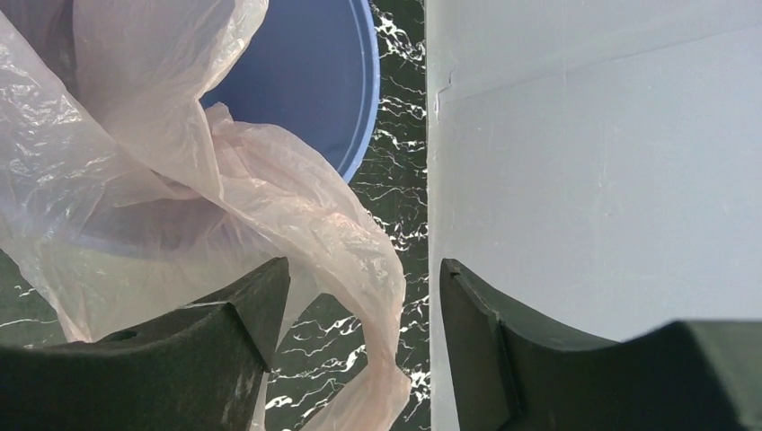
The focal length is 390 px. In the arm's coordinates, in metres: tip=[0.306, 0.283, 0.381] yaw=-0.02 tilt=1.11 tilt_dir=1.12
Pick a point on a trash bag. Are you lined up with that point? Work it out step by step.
Trash bag: pixel (125, 165)
Spot straight below the gripper: (361, 265)
Error right in the picture ≈ -0.071 m
Error up in the picture ≈ 0.040 m
Picture right, in the arm's axes = (cos(yaw), sin(yaw)) = (cos(-0.02), sin(-0.02)) = (1.000, -0.020)
Picture up, in the arm's axes = (-sin(yaw), cos(yaw)) = (0.020, 1.000)
Move = error right × picture right + error up × picture up = -0.071 × (1.000, -0.020) + 0.040 × (0.020, 1.000) = (-0.070, 0.041) m
Goal = tip + move = (0.306, 0.283) + (-0.070, 0.041) = (0.236, 0.324) m
Distance to move = √((-0.070)² + 0.041²) = 0.081 m
Lined up (within 0.02 m)? 0.081 ≥ 0.02, so no
